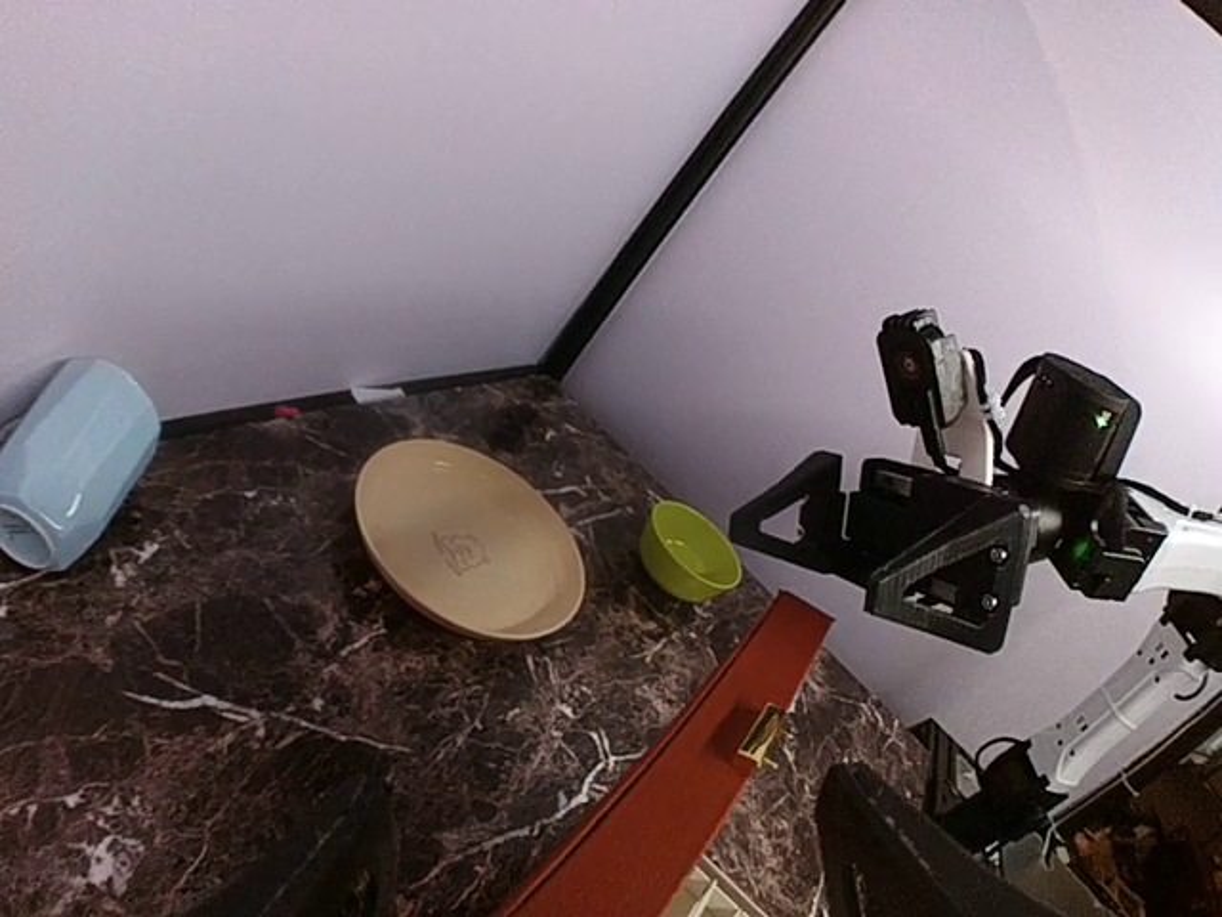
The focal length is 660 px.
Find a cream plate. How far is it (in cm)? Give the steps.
Location: (468, 543)
Edges: (361, 471), (573, 613)
Span in pixels = √((573 − 361)² + (613 − 471)²) = 255 px
True span ≈ 19.6 cm
Distance from the camera = focal length × true span / span in pixels = 660 × 19.6 / 255 = 50.7 cm
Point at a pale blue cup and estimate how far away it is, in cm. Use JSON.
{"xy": [73, 457], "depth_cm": 26.8}
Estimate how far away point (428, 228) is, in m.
0.52
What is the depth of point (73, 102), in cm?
21.8
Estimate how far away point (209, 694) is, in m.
0.30
